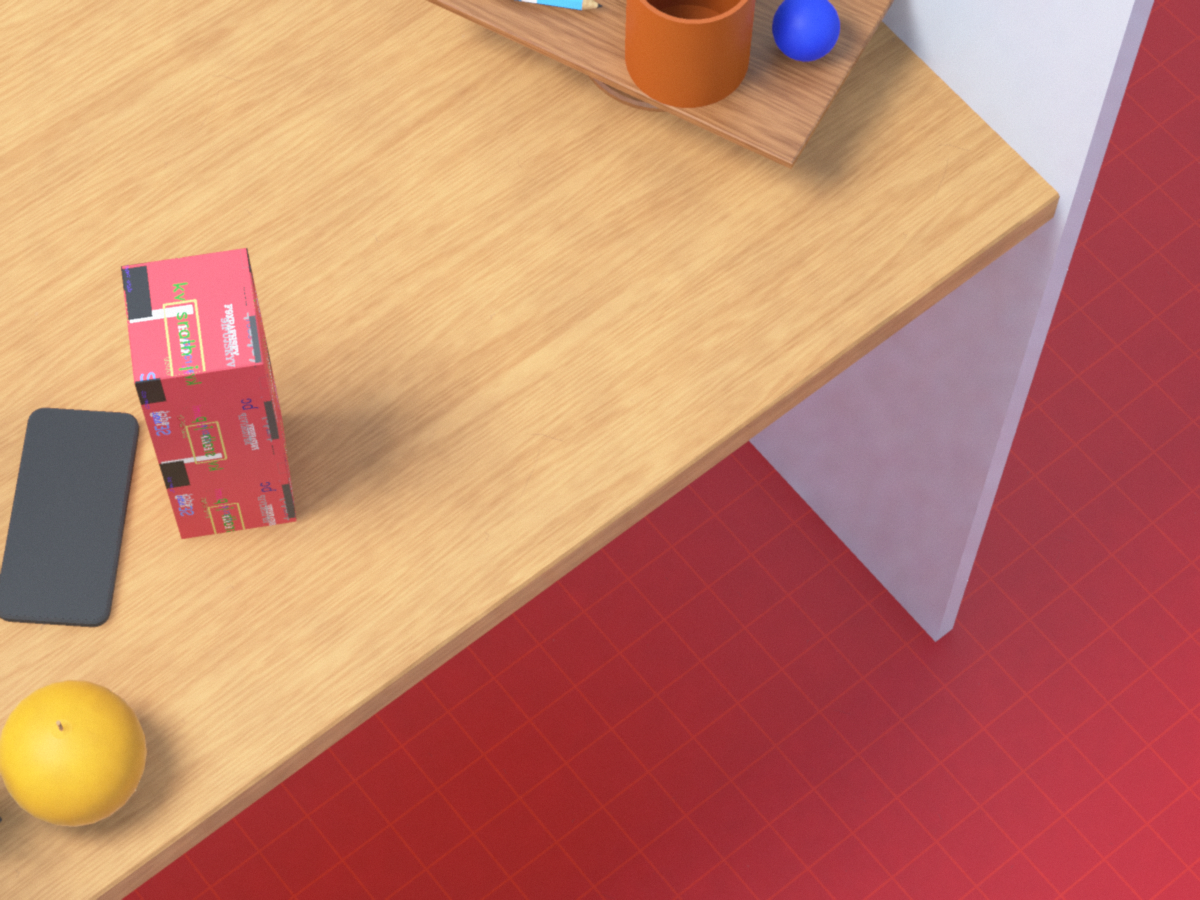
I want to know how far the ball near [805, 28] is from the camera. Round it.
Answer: About 6 feet
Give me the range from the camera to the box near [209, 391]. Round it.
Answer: About 5 feet
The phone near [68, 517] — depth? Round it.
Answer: About 5 feet
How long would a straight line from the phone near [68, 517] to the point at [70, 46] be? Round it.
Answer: About 1 foot
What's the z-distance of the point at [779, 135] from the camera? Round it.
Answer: About 6 feet
